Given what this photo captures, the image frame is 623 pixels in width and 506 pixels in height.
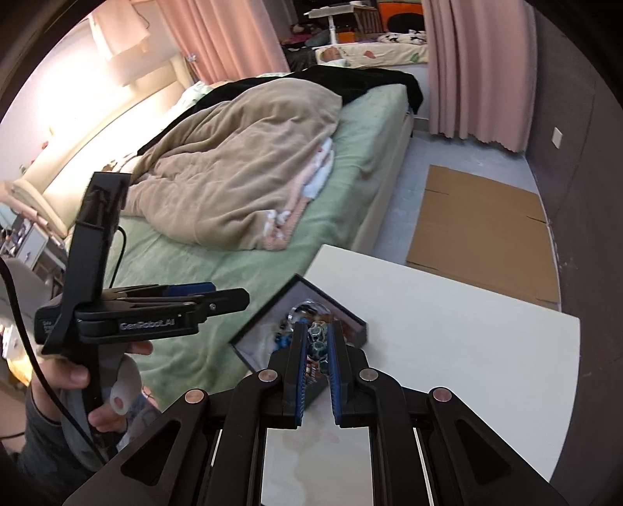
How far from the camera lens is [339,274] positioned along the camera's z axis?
1.093ft

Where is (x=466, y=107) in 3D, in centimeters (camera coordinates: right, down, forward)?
(87.2, -92.6, 94.4)

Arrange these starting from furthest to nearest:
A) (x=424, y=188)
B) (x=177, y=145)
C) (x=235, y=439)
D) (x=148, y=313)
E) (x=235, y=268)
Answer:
(x=424, y=188) → (x=177, y=145) → (x=235, y=268) → (x=148, y=313) → (x=235, y=439)

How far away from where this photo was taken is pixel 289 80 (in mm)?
532

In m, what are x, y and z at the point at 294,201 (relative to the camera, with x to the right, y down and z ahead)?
(-0.036, -0.121, 0.424)

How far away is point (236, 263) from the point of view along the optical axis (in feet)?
1.289

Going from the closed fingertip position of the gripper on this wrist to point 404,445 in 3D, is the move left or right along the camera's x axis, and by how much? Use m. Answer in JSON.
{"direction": "right", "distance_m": 0.021}

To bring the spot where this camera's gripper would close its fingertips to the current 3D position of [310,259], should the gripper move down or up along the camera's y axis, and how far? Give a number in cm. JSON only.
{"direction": "up", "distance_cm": 4.9}

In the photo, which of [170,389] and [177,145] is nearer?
[170,389]

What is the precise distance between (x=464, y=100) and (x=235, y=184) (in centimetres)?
137.0

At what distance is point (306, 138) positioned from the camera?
51.8 cm

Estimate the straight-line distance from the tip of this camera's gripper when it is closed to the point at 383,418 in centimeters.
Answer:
7.6

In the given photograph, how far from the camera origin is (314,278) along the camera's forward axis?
0.338 m

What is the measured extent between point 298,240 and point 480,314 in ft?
0.979

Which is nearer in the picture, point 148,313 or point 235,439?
point 235,439

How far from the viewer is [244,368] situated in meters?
0.288

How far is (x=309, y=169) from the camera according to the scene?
18.57 inches

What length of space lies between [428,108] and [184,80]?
2.080m

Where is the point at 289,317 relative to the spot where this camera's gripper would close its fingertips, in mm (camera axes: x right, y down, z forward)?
(-33, 24, 160)

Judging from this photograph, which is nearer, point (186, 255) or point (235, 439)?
point (235, 439)

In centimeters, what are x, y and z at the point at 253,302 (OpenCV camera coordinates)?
(-9.1, 5.1, 34.3)

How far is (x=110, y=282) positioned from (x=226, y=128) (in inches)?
21.24

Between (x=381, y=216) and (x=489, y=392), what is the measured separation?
0.677 metres

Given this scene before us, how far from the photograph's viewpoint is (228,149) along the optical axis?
1.654ft

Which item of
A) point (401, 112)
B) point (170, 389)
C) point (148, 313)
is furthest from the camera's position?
point (401, 112)

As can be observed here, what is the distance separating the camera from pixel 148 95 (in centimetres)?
125.6

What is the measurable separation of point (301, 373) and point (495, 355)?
0.867ft
